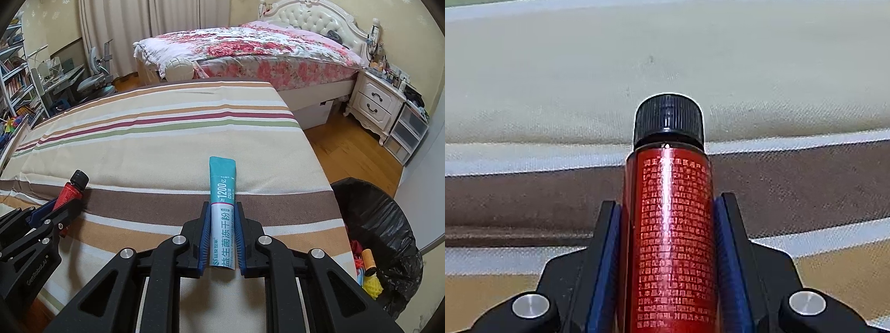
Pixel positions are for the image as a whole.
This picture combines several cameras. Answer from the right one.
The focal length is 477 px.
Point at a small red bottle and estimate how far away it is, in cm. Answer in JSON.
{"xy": [669, 260], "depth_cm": 9.6}
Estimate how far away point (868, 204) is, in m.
0.139
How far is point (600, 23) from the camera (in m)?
0.191
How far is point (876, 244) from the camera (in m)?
0.130
